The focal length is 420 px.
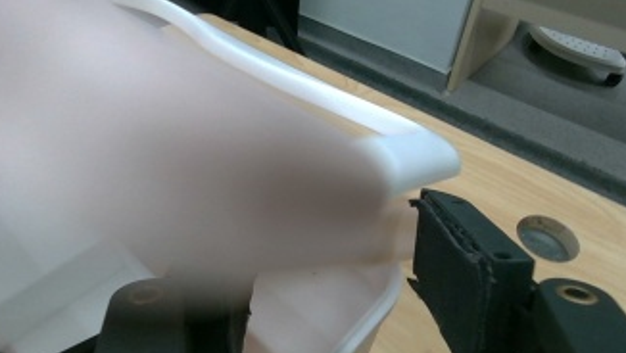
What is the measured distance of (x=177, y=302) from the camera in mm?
65

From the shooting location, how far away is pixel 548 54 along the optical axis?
180.5 centimetres

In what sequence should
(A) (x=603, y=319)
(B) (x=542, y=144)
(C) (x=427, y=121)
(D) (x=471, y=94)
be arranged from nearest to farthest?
1. (A) (x=603, y=319)
2. (C) (x=427, y=121)
3. (B) (x=542, y=144)
4. (D) (x=471, y=94)

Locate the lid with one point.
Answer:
(133, 139)

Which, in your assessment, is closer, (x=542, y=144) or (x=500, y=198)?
(x=500, y=198)

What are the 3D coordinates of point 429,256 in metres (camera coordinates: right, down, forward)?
(0.026, 0.018, 0.094)

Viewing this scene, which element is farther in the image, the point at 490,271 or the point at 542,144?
the point at 542,144

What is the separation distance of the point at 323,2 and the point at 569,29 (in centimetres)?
90.0

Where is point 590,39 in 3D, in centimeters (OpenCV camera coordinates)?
(80.5, -39.8, 124.7)

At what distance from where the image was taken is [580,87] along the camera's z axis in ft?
5.37

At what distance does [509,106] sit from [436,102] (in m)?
0.26

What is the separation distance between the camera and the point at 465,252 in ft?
0.26

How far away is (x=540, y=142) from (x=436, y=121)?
110.8 centimetres

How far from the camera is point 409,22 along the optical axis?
5.046 ft

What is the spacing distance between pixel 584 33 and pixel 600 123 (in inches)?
15.06

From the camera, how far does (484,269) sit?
73 millimetres

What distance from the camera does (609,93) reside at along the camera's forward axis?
1.61m

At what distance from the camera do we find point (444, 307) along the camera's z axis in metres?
0.09
